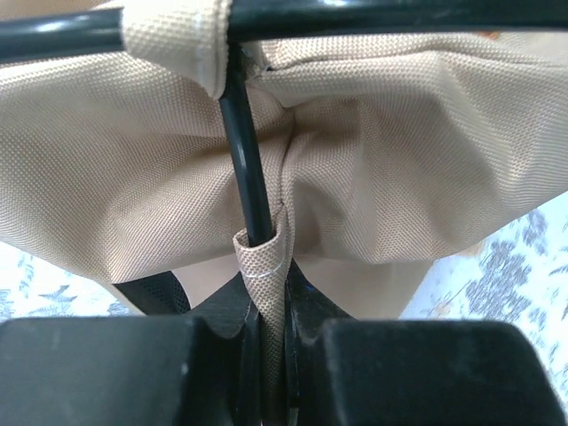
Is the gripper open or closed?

The gripper is closed on a strip of fabric.

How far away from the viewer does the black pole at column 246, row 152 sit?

73 mm

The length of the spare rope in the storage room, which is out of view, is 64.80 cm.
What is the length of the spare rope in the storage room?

The spare rope is 64.80 cm long.

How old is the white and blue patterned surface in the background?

Can't tell from the photo

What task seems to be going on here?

Pulling or fitting beige fabric on a black frame

